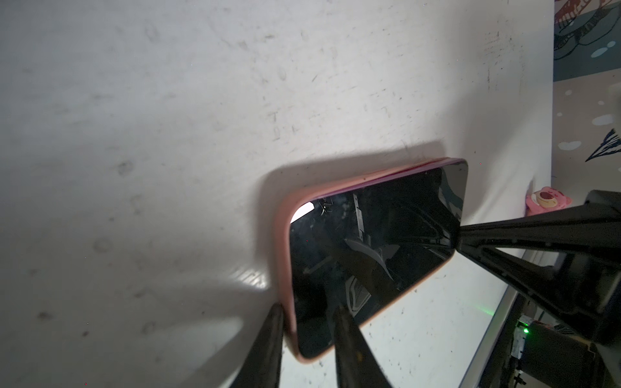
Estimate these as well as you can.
the pink phone case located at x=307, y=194 vs the small pink toy nearest fingers: the pink phone case
